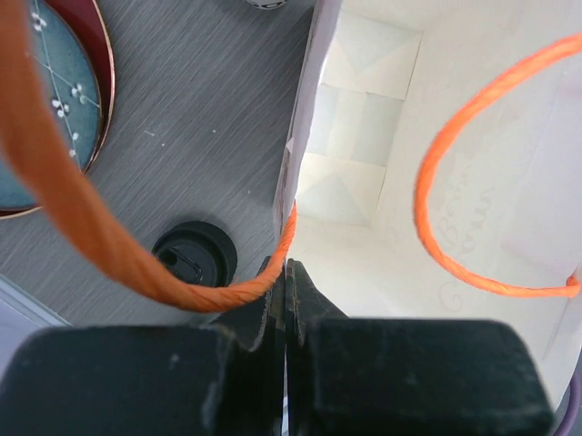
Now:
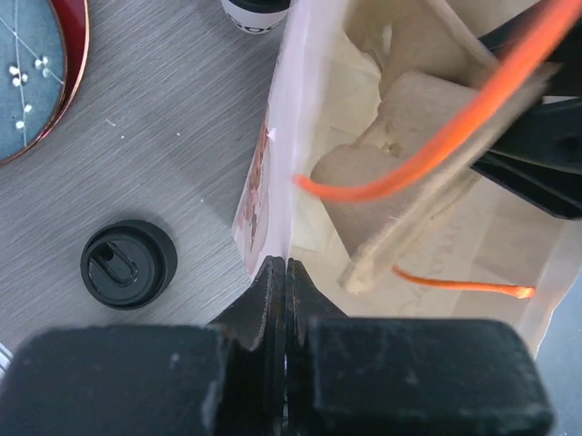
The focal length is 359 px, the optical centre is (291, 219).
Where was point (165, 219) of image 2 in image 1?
[218, 216]
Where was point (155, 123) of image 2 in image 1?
[191, 124]
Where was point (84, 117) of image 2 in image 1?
[125, 133]
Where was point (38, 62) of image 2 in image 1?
[74, 90]
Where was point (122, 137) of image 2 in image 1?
[163, 145]
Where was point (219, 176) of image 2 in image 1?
[262, 165]
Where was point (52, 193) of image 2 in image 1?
[113, 209]
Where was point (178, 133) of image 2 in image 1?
[214, 130]
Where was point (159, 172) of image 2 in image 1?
[204, 171]
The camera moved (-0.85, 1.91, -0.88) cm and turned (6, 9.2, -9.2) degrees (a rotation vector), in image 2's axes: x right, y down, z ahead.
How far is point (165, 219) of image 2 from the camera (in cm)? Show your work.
Match in image 1: (218, 216)
Lens distortion: small
With the camera's turn undone = (218, 216) rotated by (-6, -9.2, 9.2) degrees = (154, 237)
Shift in y = 237 - 219 = 18 px
Pixels from centre = 237 - 219 = 18 px
Depth = (focal length × move down - pixels from centre × move ahead) / shift = (359 × 1.91 - 18 × (-0.88)) / 18 = (685.69 - (-15.84)) / 18 = 701.53 / 18 = 39.0 cm
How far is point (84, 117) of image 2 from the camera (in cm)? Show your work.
Match in image 1: (125, 133)
Lens distortion: small
With the camera's turn undone = (125, 133) rotated by (-6, -9.2, 9.2) degrees = (69, 134)
Shift in y = 134 - 117 = 17 px
Pixels from centre = 134 - 219 = -85 px
Depth = (focal length × move down - pixels from centre × move ahead) / shift = (359 × 1.91 - (-85) × (-0.88)) / 17 = (685.69 - 74.8) / 17 = 610.89 / 17 = 35.9 cm
